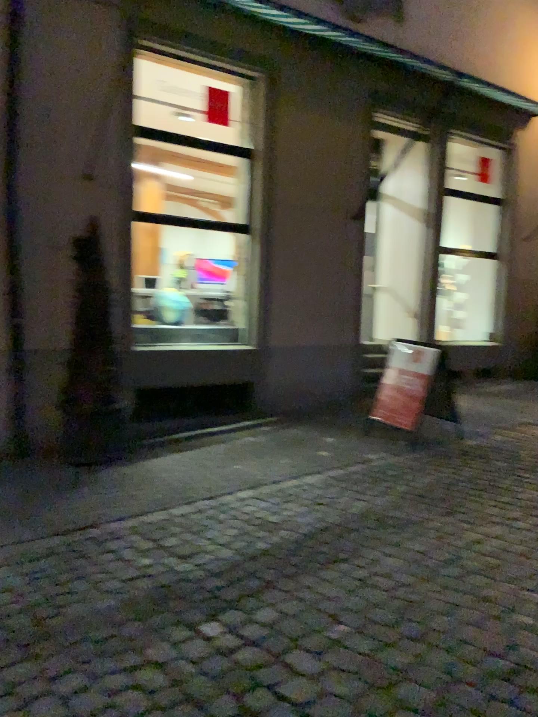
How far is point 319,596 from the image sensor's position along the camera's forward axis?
2.90 metres

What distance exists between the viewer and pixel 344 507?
165 inches

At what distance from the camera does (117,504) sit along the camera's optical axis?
14.2ft

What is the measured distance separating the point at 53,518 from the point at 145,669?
79.5 inches

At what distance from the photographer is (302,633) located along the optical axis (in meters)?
2.58

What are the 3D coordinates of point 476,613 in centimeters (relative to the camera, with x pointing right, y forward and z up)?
(93, 266, -117)

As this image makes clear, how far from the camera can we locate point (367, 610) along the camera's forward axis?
107 inches

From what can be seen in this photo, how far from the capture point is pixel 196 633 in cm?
262

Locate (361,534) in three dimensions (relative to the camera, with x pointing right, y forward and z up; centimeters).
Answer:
(58, 366, -113)

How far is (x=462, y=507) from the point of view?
4082 mm

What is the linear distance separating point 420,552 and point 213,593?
120 cm

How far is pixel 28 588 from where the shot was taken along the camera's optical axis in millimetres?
3121

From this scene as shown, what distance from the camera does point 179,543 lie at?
364 centimetres

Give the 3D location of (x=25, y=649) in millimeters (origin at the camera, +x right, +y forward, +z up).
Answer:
(-1030, 2525, -1270)
